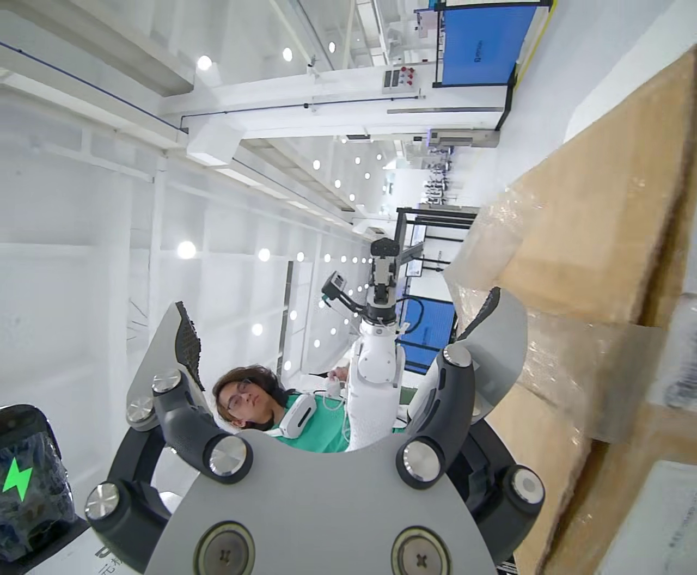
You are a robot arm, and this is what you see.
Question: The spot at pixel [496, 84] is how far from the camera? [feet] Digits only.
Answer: 11.6

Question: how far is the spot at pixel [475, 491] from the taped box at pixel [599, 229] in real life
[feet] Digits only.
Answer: 0.4

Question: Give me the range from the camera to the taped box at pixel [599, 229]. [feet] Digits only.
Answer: 0.4

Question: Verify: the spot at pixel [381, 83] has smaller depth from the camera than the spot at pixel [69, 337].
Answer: No.

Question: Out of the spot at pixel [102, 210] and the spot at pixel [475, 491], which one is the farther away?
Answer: spot at pixel [102, 210]

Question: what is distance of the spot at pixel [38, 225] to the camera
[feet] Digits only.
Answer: 8.1

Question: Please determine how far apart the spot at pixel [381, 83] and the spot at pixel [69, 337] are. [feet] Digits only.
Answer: 16.3

